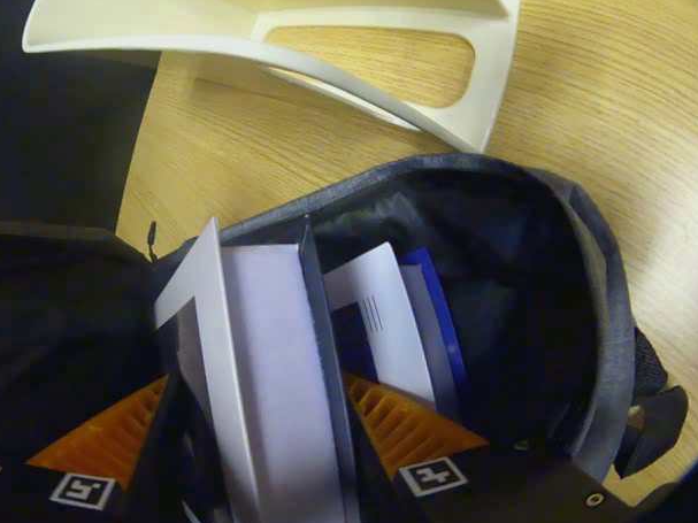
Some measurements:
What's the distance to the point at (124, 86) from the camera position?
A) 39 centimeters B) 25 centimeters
A
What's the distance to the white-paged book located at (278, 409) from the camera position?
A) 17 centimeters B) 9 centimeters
B
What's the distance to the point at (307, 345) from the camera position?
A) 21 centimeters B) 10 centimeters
B
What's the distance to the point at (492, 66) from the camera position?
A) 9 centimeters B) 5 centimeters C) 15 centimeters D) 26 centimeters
C
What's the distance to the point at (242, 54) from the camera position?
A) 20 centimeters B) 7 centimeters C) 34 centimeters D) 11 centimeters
B
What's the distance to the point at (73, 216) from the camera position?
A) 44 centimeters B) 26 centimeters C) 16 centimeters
A
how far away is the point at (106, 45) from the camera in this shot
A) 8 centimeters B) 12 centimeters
A
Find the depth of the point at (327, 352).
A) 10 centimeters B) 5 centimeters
A
